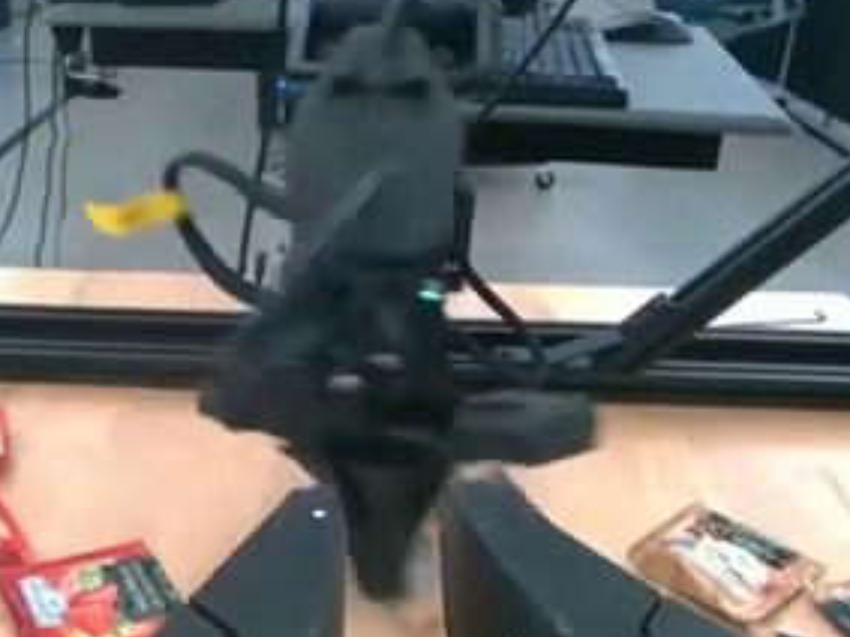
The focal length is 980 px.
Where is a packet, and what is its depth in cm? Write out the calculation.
Location: (88, 602)
Opposite edges: (12, 620), (171, 587)
Span in the image = sqrt((171 - 12)^2 + (620 - 587)^2) = 162 px
Actual span: about 6.8 cm
Depth = focal length * actual span / span in the image = 980 * 6.8 / 162 = 41.1 cm
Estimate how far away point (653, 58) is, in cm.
120.2
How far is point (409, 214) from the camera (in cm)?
32.3
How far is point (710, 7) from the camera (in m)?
4.283
